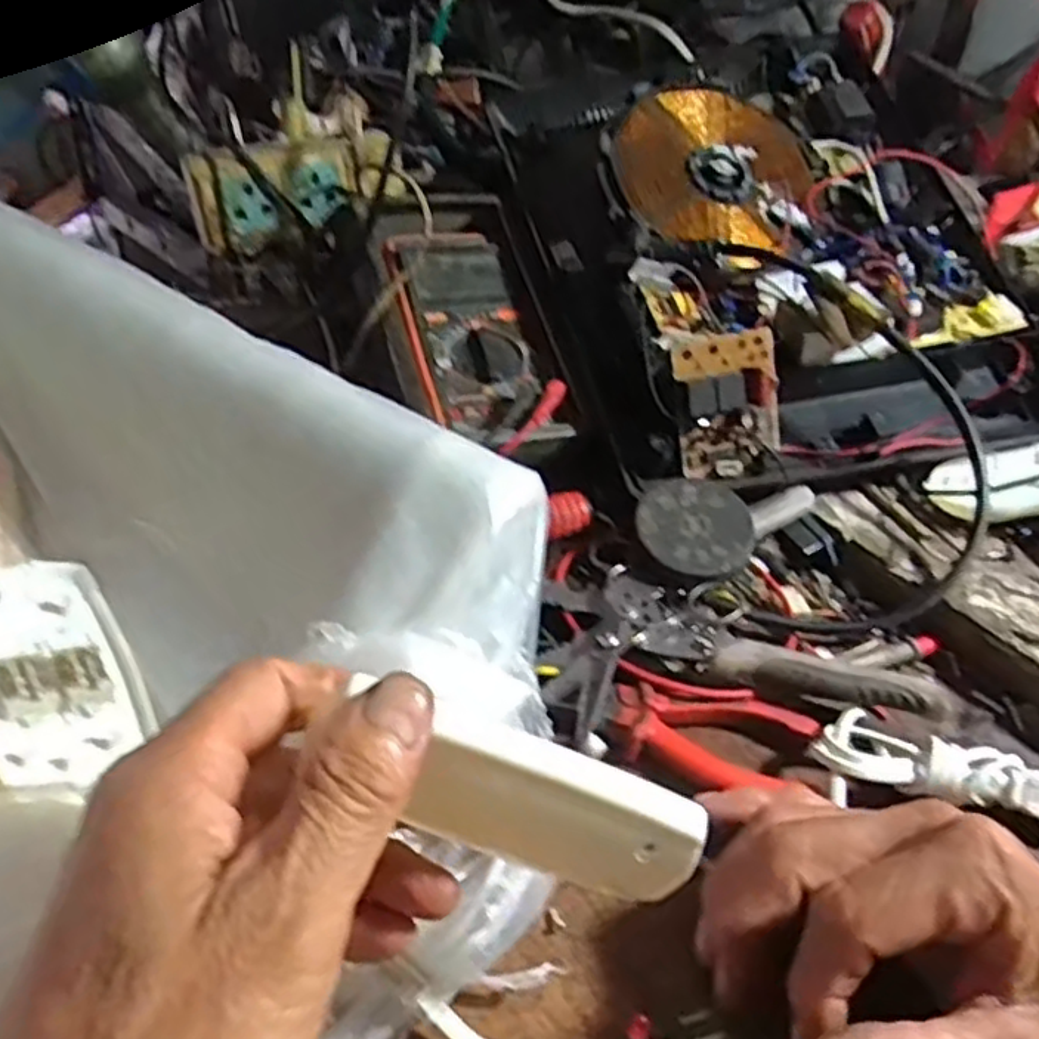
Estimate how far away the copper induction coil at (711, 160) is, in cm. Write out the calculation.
Endpoints: (612, 168), (811, 168)
Actual size ≈ 13.1 cm
Apparent size = 811 − 612 = 199 px
Focal length ≈ 850 px
Distance from the camera = focal length × actual size ÷ apparent size = 850 × 13.1 ÷ 199 = 56.0 cm
